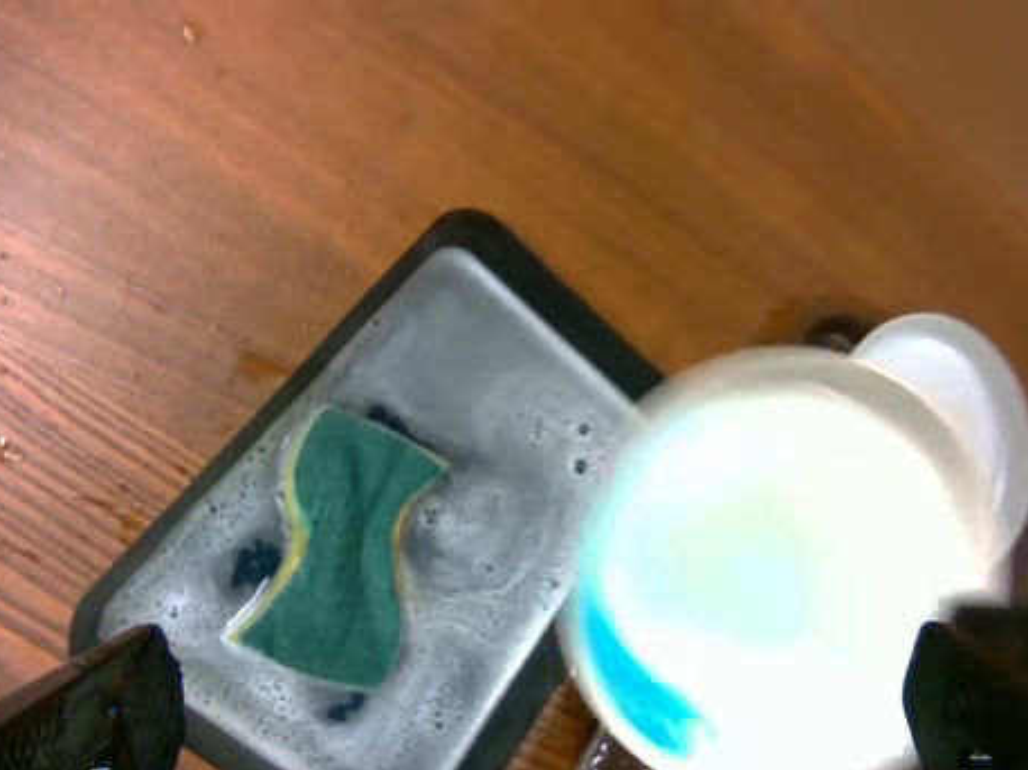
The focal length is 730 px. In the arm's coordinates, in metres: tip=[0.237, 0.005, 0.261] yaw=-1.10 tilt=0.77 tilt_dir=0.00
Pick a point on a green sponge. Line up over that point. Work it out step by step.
Green sponge: at (322, 625)
Where the gripper would land: (311, 588)
Gap right in the image ≈ 0.005 m
Gap up in the image ≈ -0.016 m
Image right, in the arm's axes = (cos(yaw), sin(yaw)) = (cos(-1.10), sin(-1.10)) = (0.454, -0.891)
Image up, in the arm's axes = (-sin(yaw), cos(yaw)) = (0.891, 0.454)
Move = gap right · image right + gap up · image up = 0.005 · (0.454, -0.891) + (-0.016) · (0.891, 0.454) = (-0.012, -0.012) m
New position = tip + move = (0.237, 0.005) + (-0.012, -0.012) = (0.225, -0.007) m
Length of the move = √((-0.012)² + (-0.012)²) = 0.017 m
Lined up already (within 0.02 m)? 0.017 < 0.02, so yes
